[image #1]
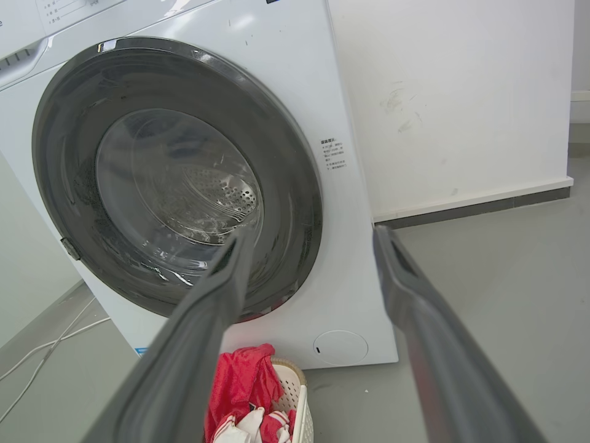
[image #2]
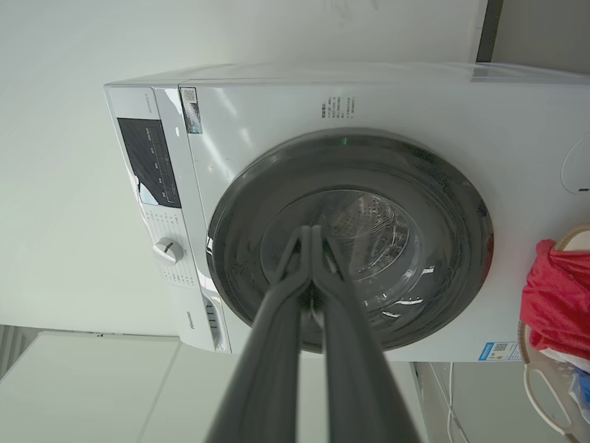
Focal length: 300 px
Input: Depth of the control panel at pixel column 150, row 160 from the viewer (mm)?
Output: The camera is separated from the control panel at pixel column 150, row 160 by 499 mm.
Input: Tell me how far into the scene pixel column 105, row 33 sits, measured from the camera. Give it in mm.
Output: The z-distance from the camera to pixel column 105, row 33 is 936 mm.
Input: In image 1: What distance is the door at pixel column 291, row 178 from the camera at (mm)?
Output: Judging by eye, the door at pixel column 291, row 178 is 425 mm from the camera.
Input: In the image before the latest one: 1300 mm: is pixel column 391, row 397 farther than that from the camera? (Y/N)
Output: N.
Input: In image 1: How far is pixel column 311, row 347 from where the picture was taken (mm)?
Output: Pixel column 311, row 347 appears at a camera distance of 642 mm.
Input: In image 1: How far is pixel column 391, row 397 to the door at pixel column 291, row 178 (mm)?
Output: Going straight from pixel column 391, row 397 to the door at pixel column 291, row 178 covers 493 mm.
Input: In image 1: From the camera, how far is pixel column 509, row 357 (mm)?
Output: Looking through the camera, pixel column 509, row 357 is about 594 mm away.
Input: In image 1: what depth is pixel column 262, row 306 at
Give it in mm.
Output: The camera sees pixel column 262, row 306 at a depth of 536 mm.
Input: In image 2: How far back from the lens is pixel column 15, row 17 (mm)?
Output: Relative to the camera, pixel column 15, row 17 sits at a depth of 925 mm.
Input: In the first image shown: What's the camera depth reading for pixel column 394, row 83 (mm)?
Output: Looking through the camera, pixel column 394, row 83 is about 916 mm away.
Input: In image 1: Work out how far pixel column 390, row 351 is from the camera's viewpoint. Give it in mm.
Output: Relative to the camera, pixel column 390, row 351 sits at a depth of 616 mm.
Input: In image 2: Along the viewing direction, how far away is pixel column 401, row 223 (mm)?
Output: Pixel column 401, row 223 lies at roughly 554 mm from the camera.
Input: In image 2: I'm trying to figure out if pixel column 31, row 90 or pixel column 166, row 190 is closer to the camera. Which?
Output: Comparing how far pixel column 31, row 90 and pixel column 166, row 190 are from the camera, the nearer is pixel column 166, row 190.
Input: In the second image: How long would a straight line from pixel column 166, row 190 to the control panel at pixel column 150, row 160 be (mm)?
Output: Going straight from pixel column 166, row 190 to the control panel at pixel column 150, row 160 covers 54 mm.
